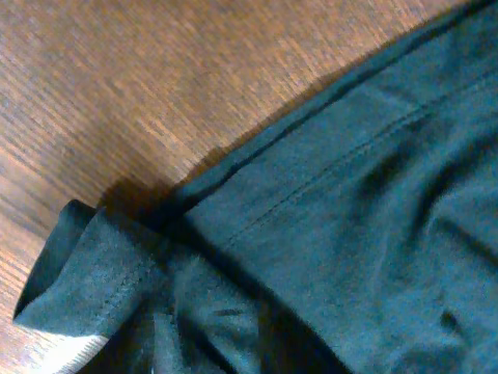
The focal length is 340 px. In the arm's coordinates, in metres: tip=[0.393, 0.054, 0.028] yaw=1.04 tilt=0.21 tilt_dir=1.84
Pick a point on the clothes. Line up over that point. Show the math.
Clothes: pixel (374, 209)
Where the gripper would land: (192, 250)
Gap right in the image ≈ 0.074 m
Gap up in the image ≈ 0.012 m
Image right, in the arm's axes = (cos(yaw), sin(yaw)) = (cos(1.04), sin(1.04)) = (0.506, 0.862)
Image up, in the arm's axes = (-sin(yaw), cos(yaw)) = (-0.862, 0.506)
Move = gap right × image right + gap up × image up = 0.074 × (0.506, 0.862) + 0.012 × (-0.862, 0.506) = (0.027, 0.070) m
New position = tip + move = (0.393, 0.054) + (0.027, 0.070) = (0.420, 0.124) m
Length of the move = √(0.027² + 0.070²) = 0.075 m
Lined up before the move (within 0.02 m)? 0.075 ≥ 0.02, so no
